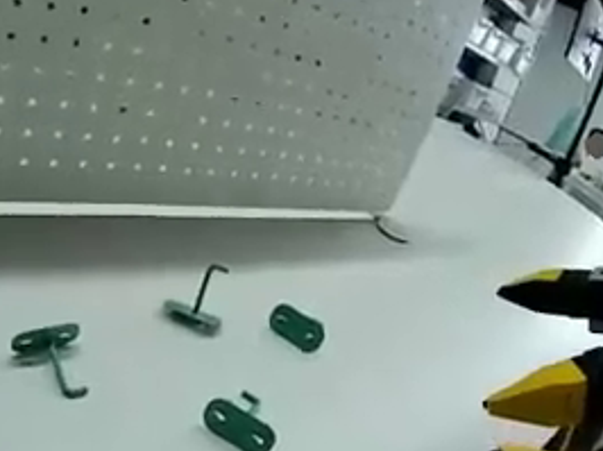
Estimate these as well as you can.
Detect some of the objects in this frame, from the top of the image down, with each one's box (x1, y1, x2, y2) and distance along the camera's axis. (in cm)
1. green pegboard hook: [163, 263, 229, 335], 33.9 cm
2. green pegboard hook: [270, 304, 324, 354], 36.0 cm
3. green pegboard hook: [11, 324, 88, 399], 26.8 cm

